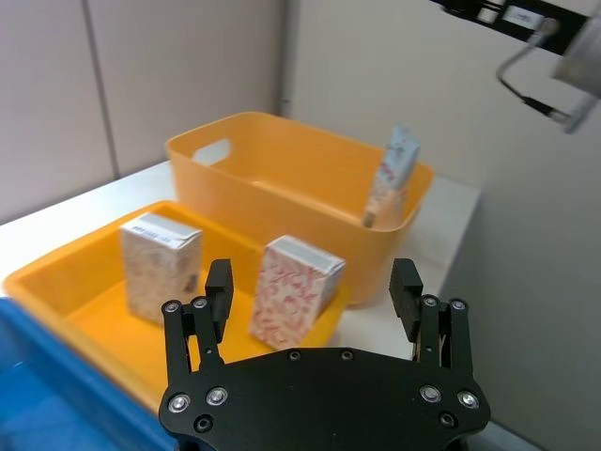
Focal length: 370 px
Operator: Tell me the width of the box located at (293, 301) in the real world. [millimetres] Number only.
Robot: 61
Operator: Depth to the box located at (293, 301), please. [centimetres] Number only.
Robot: 31.0
